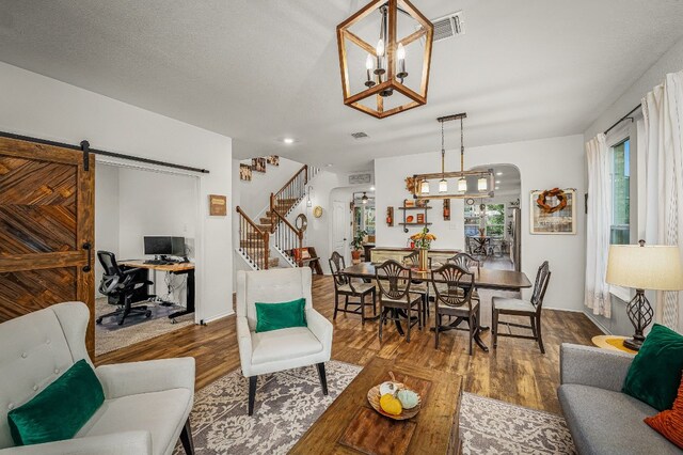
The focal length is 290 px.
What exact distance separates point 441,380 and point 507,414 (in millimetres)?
829

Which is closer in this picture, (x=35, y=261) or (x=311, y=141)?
(x=35, y=261)

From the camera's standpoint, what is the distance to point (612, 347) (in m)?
2.18

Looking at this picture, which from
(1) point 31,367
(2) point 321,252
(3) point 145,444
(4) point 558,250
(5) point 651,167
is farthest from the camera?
(2) point 321,252

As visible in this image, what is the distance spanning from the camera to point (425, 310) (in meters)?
4.29

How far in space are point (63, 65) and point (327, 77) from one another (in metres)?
2.39

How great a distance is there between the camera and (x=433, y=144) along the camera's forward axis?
5.34 meters

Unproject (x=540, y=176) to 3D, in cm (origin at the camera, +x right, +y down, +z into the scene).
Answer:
(344, -88, 508)

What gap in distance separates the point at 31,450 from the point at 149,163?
3.31 meters

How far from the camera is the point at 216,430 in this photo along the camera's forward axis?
2.08 metres

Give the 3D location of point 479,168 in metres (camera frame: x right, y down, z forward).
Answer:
(2.84, -1.22, 6.06)

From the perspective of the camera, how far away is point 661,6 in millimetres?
1966

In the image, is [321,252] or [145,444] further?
[321,252]

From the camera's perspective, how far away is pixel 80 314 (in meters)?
1.79

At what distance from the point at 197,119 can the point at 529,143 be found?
5.37 metres

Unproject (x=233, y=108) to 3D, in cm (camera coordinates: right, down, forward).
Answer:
(-134, -147, 363)

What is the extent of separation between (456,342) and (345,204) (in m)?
6.55

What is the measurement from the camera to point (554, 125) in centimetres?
439

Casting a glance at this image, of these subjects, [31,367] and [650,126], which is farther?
[650,126]

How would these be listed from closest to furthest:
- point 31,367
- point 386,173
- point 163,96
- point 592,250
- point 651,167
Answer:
1. point 31,367
2. point 651,167
3. point 163,96
4. point 592,250
5. point 386,173

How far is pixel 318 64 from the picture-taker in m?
2.64

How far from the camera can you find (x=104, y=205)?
5770 mm

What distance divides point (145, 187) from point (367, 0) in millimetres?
5832
